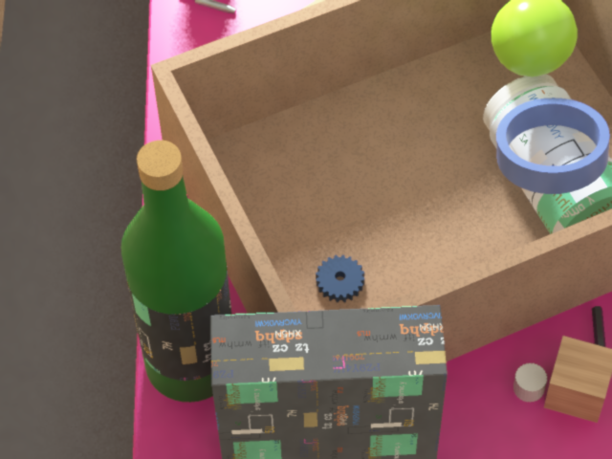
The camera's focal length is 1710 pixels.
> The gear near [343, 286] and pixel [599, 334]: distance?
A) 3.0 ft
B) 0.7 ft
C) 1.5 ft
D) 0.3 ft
B
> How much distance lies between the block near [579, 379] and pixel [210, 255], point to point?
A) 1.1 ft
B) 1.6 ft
A
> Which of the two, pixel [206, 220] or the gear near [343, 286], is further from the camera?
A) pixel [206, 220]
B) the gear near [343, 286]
B
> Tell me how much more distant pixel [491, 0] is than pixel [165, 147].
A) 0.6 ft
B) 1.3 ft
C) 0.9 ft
B
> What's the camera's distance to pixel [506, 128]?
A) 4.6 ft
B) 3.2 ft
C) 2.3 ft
A
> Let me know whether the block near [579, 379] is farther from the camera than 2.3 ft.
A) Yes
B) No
A
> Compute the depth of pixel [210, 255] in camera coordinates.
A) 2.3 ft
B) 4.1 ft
B
